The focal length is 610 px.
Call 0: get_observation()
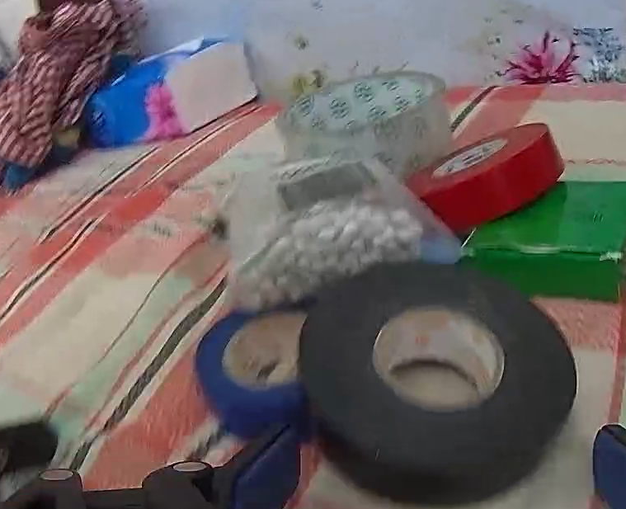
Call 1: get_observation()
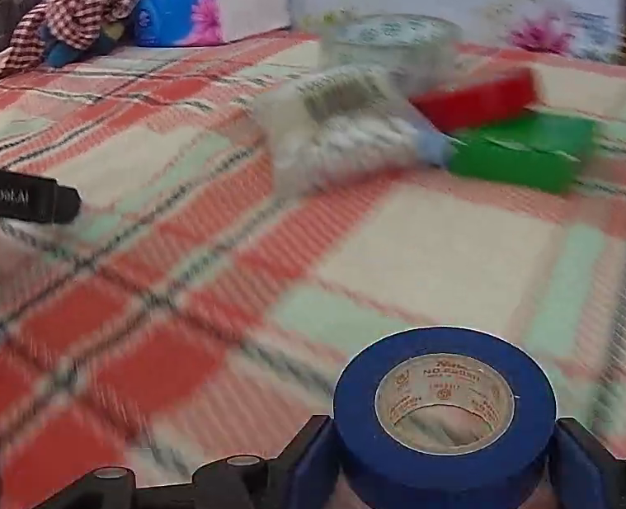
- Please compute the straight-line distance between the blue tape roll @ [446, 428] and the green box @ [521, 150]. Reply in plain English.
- The blue tape roll @ [446, 428] and the green box @ [521, 150] are 17.2 cm apart.
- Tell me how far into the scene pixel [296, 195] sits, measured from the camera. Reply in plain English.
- The depth of pixel [296, 195] is 27.3 cm.
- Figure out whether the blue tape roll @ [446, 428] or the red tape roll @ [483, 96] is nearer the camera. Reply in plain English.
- Of the red tape roll @ [483, 96] and the blue tape roll @ [446, 428], the camera is closer to the blue tape roll.
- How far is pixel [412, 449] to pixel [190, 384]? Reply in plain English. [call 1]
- The estimated distance from pixel [190, 384] to pixel [412, 449] is 8.9 cm.
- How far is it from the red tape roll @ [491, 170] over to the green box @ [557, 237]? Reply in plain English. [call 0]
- In the real scene, the red tape roll @ [491, 170] and the green box @ [557, 237] are separated by 3.6 cm, point to point.
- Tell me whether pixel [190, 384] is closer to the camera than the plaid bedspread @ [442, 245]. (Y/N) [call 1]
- Y.
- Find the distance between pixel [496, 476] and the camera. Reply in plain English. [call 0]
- The distance between the lens and pixel [496, 476] is 13.4 cm.
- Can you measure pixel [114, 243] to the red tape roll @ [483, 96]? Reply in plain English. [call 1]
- A string stretched from pixel [114, 243] to the red tape roll @ [483, 96] would measure 18.5 cm.
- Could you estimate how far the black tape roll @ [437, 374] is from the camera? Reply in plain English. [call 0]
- Along the camera's viewing axis, the black tape roll @ [437, 374] is 16.2 cm out.
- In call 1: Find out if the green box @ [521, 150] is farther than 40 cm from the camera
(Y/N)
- N.
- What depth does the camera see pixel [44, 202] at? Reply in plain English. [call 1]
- Pixel [44, 202] appears at a camera distance of 23.2 cm.
